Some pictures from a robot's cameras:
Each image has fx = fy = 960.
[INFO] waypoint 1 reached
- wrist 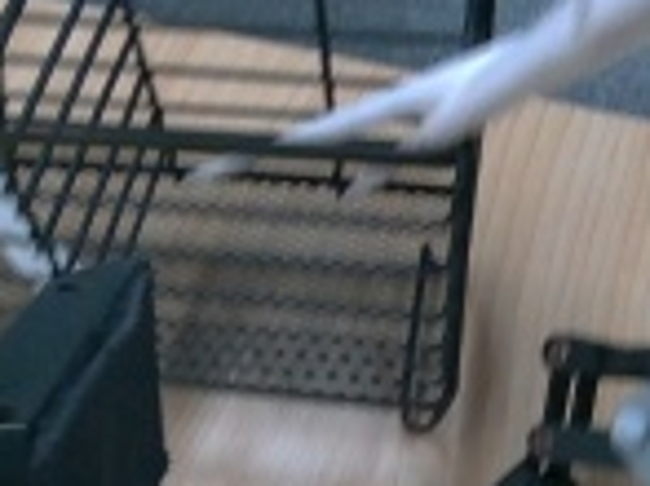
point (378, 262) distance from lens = 323 millimeters
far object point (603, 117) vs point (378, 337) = point (603, 117)
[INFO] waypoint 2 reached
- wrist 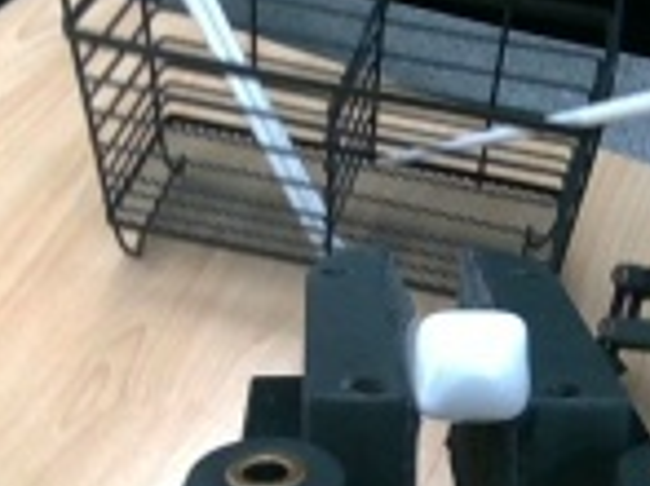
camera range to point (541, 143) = 524 millimeters
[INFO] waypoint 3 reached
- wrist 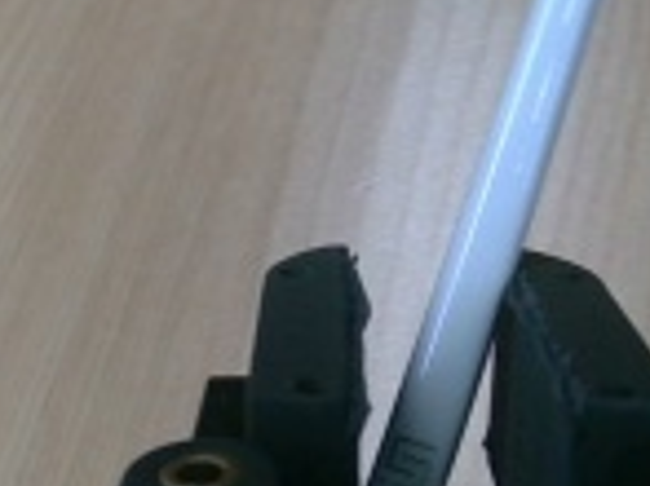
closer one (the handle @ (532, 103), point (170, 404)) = the handle @ (532, 103)
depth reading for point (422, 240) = 205 millimeters
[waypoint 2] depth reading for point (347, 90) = 357 millimeters
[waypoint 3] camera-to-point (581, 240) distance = 194 millimeters
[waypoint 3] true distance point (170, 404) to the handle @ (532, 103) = 129 millimeters
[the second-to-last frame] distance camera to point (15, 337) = 430 millimeters
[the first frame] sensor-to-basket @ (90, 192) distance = 336 millimeters
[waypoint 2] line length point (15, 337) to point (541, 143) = 288 millimeters
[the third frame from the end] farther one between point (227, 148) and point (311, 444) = point (311, 444)
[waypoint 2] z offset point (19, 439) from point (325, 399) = 310 millimeters
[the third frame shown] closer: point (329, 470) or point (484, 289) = point (329, 470)
